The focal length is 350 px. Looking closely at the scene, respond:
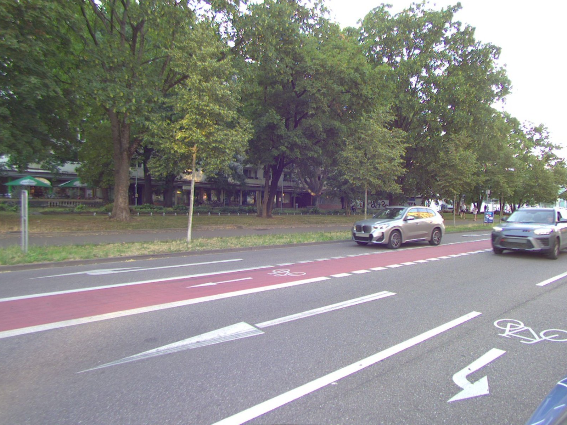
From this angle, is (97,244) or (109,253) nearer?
(109,253)

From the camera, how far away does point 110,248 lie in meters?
10.6

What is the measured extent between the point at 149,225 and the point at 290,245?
7406 millimetres

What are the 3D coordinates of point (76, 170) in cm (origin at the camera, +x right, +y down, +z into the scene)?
(-1266, -245, 2158)

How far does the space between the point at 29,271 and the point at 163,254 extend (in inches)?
128

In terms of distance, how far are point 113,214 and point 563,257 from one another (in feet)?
61.4

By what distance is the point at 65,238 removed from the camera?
12.8 metres

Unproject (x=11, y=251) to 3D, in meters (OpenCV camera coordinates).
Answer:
(-7.33, 1.01, 9.54)

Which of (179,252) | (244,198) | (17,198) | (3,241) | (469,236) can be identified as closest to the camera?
(179,252)

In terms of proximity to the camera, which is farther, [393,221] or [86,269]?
[393,221]

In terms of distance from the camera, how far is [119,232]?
15055mm

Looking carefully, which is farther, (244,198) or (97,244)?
(244,198)

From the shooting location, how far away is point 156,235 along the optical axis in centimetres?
1470

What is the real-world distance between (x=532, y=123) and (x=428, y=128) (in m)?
38.1

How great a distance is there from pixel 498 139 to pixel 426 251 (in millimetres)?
33552

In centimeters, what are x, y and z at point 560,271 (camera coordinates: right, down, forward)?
(667, 136, 844)

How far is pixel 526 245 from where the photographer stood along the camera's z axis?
11001 millimetres

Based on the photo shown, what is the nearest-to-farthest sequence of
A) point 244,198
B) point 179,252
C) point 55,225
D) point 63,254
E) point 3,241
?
point 63,254
point 179,252
point 3,241
point 55,225
point 244,198

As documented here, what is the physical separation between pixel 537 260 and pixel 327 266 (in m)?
6.47

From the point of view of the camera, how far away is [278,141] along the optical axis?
57.8 ft

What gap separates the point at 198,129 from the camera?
36.0 feet

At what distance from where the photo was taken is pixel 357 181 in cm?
1832

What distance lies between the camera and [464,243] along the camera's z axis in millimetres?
14787
